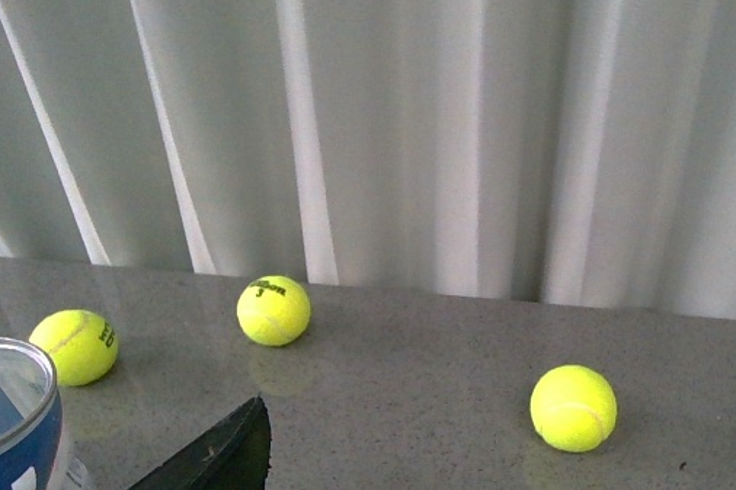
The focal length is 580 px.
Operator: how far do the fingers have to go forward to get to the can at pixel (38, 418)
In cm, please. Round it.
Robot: 9 cm
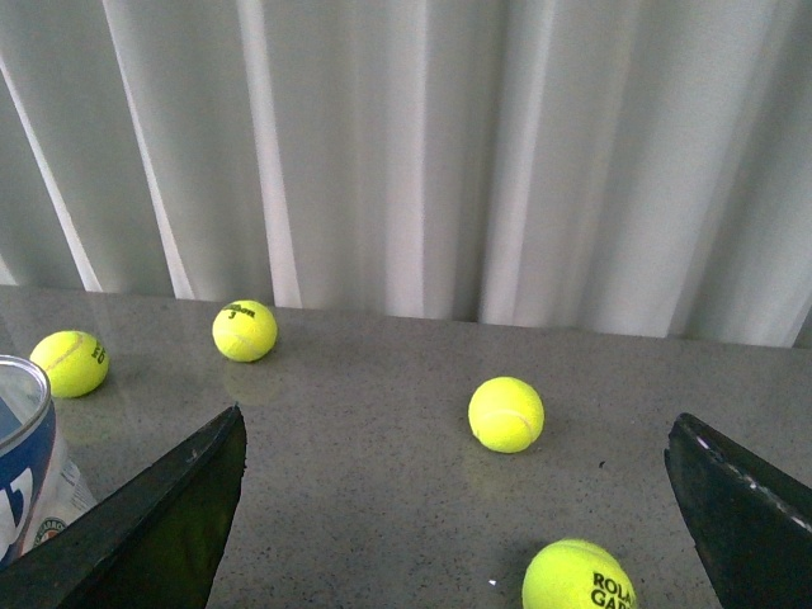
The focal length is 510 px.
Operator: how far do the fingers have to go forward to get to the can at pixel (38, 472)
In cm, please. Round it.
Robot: 8 cm
